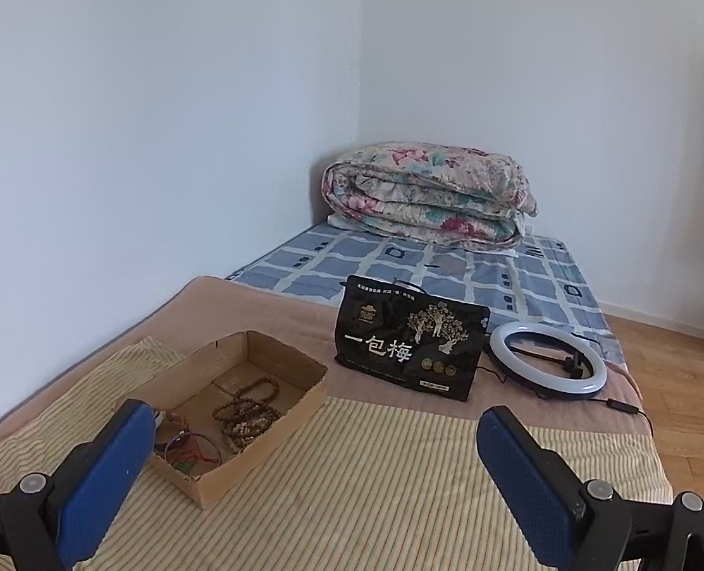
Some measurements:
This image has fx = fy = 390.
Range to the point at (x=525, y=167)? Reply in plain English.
Close to 155.3 cm.
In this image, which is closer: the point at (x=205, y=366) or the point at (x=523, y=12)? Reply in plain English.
Closer: the point at (x=205, y=366)
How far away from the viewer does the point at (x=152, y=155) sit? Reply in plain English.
The camera is 64.6 cm from the point at (x=152, y=155).
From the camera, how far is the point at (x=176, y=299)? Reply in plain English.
Close to 77.7 cm.
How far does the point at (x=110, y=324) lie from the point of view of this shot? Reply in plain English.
62.9 cm.
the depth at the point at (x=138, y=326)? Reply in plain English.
67.5 cm.
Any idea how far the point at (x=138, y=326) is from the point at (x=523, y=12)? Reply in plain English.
approx 184.0 cm
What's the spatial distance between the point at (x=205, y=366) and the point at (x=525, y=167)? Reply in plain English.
Roughly 155.6 cm.
